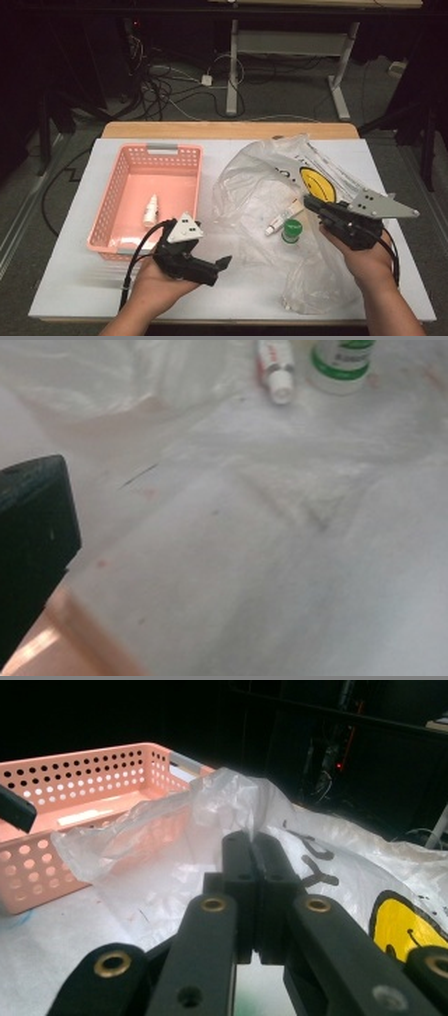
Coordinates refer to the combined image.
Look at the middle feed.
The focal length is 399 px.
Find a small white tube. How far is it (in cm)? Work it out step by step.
Pixel: (269, 342)
Endpoints: (256, 348), (290, 342)
Span in the image = √((290 − 256)² + (348 − 342)²) = 35 px
Physical span ≈ 2.3 cm
Distance from the camera = focal length × physical span / span in the image = 399 × 2.3 / 35 = 26.2 cm
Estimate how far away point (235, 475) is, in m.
0.219
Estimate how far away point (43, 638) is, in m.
0.163
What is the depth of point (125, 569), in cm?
18.6
